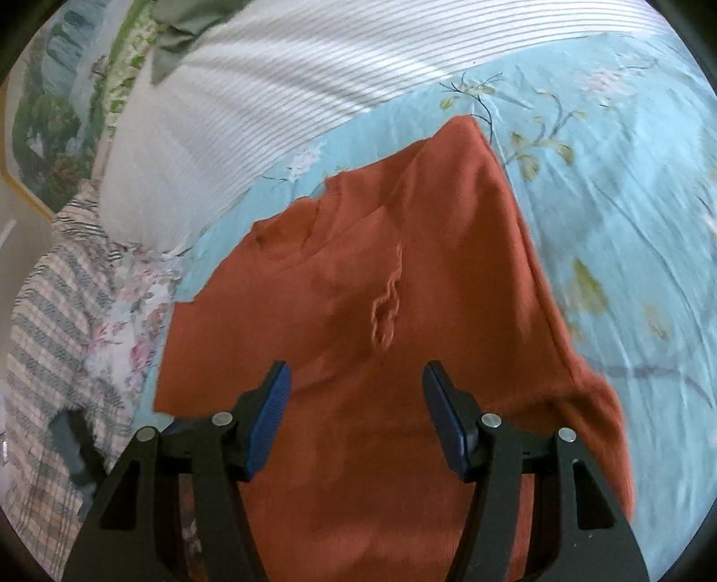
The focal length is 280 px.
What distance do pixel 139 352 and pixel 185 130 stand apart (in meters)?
0.531

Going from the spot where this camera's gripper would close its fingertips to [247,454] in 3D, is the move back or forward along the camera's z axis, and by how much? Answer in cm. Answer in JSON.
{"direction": "back", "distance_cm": 6.3}

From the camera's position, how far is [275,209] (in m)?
0.365

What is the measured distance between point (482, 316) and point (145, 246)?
83.1 cm

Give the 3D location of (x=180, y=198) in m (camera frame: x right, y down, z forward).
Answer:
(-0.369, -0.202, 0.467)

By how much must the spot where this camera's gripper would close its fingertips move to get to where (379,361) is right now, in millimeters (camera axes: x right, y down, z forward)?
(14, 5, 38)

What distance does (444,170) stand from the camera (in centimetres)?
17.3

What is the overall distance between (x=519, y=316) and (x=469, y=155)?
11.7cm

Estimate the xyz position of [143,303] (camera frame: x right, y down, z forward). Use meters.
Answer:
(-0.543, 0.023, 0.548)

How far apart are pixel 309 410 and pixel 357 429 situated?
0.046 m

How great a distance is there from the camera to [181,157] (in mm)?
382

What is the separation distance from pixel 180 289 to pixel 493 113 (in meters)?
0.654

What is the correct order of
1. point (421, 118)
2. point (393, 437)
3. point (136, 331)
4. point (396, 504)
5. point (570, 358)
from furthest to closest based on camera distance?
point (136, 331), point (421, 118), point (393, 437), point (396, 504), point (570, 358)

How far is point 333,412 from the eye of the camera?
0.174 meters

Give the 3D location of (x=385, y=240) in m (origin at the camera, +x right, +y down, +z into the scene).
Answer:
(0.023, -0.042, 0.209)

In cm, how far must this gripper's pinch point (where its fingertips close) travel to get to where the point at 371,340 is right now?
5.0

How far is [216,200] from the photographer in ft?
1.567

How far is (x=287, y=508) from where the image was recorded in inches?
6.10

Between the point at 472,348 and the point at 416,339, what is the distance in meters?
0.036

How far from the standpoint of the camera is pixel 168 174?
0.412 meters

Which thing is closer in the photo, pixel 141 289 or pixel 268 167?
pixel 268 167

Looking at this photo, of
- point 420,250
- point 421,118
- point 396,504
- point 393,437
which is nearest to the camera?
point 396,504

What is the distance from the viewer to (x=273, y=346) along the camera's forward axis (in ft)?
0.785

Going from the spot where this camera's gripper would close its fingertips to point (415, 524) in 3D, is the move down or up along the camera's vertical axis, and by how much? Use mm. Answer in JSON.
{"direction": "down", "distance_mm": 78}

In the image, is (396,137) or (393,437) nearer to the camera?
(393,437)

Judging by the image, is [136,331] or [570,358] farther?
[136,331]

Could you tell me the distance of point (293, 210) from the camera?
0.989 ft
